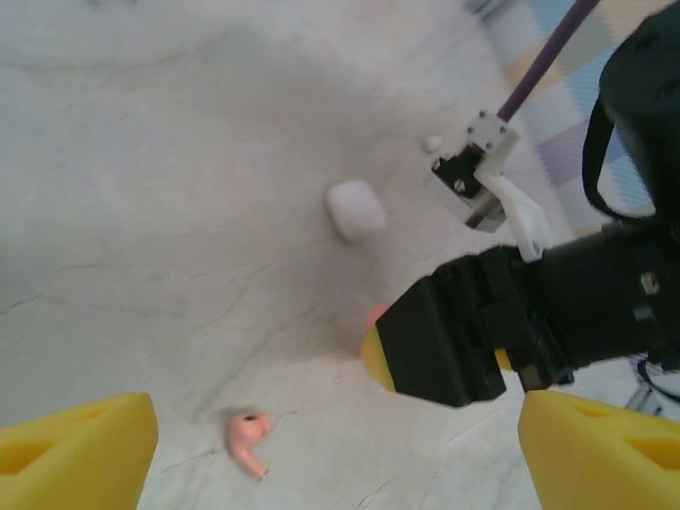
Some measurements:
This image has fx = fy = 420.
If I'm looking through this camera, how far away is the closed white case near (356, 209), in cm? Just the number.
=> 30.6
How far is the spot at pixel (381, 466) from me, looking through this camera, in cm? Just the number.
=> 25.7
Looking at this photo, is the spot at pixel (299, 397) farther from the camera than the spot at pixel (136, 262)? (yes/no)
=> yes
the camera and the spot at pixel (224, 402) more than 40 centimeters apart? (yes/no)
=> no
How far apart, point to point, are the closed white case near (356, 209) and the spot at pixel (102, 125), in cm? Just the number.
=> 16.7
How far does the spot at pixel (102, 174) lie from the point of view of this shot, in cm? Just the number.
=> 20.8
